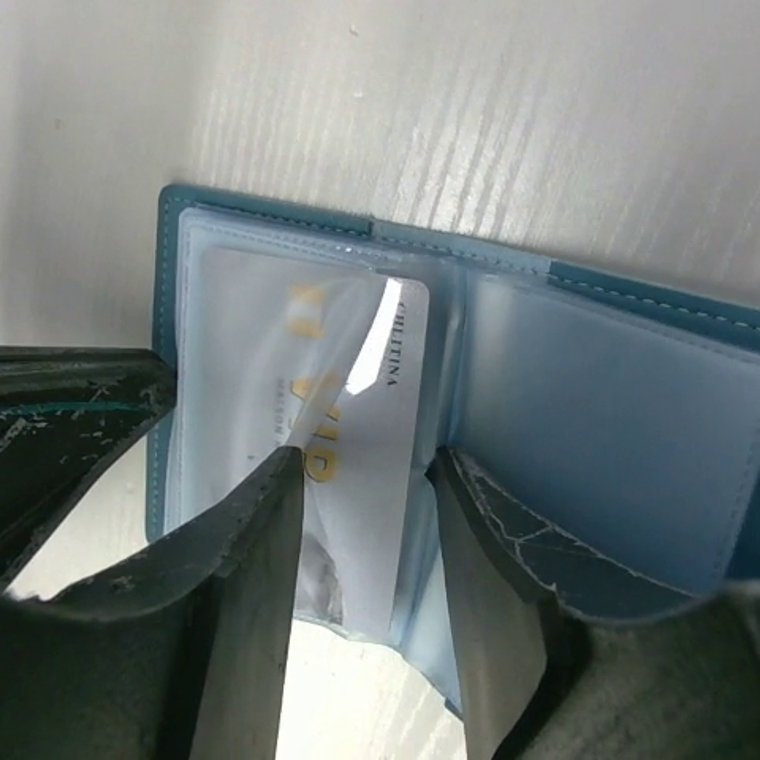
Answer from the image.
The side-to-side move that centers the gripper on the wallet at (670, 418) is 5.8 centimeters to the right.
